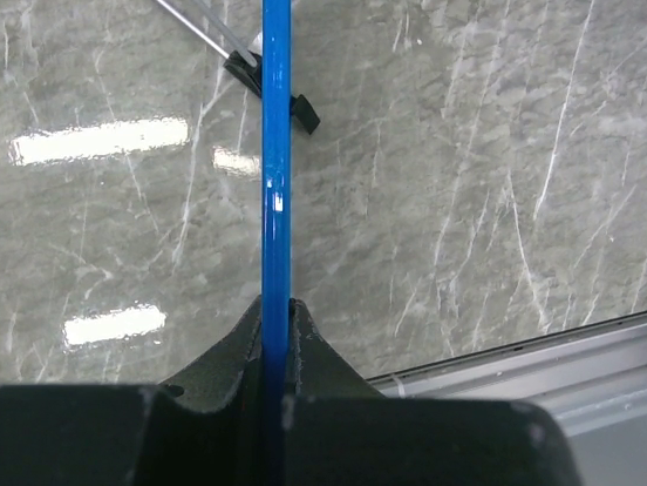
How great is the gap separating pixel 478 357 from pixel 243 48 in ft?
1.011

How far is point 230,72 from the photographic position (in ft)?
1.046

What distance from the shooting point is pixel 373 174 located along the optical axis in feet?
1.163

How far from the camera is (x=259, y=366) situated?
0.298 feet

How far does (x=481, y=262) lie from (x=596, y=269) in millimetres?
117

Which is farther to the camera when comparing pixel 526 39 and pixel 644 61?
pixel 644 61

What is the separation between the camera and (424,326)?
0.378 metres

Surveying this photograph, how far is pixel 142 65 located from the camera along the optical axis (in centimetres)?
30.4

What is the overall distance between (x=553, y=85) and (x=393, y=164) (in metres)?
0.158

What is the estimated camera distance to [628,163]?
416 millimetres

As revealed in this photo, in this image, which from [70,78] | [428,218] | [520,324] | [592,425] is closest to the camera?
[70,78]

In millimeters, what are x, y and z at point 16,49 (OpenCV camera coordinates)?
(-196, -123, 284)

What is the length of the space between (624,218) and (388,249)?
0.227 meters

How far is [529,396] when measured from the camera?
40.9cm

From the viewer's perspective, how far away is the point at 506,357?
1.313 feet

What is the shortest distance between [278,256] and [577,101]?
39.0cm

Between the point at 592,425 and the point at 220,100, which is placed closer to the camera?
the point at 220,100

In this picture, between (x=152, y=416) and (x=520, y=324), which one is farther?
(x=520, y=324)

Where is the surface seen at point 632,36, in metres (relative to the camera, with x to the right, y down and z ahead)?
(0.264, -0.176, 0.405)

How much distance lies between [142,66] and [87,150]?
68 mm

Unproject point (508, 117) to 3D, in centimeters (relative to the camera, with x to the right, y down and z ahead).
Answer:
(15.0, -10.1, 38.0)

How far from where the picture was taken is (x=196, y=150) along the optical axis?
12.54 inches

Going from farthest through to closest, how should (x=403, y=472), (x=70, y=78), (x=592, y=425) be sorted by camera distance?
(x=592, y=425), (x=70, y=78), (x=403, y=472)
